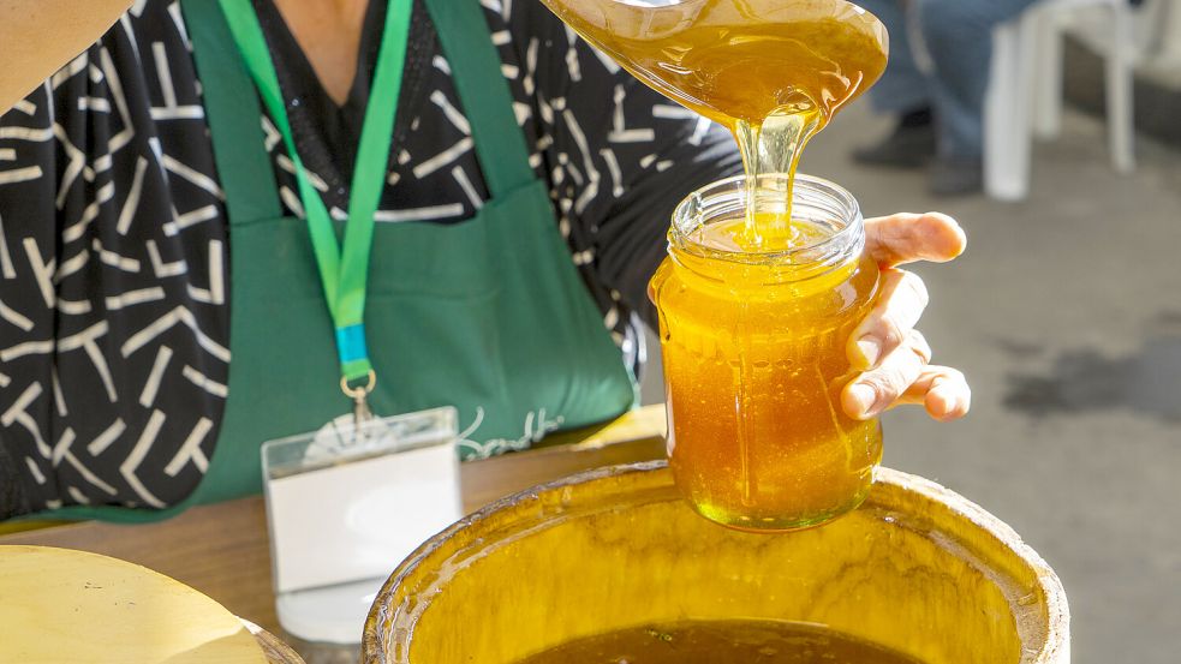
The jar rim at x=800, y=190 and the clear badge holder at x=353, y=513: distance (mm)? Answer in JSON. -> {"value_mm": 315}
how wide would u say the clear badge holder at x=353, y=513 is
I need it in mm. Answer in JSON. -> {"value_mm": 86}
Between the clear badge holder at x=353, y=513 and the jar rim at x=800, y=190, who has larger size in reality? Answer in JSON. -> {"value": "clear badge holder"}
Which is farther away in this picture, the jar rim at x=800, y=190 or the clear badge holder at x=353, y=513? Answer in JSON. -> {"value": "clear badge holder"}
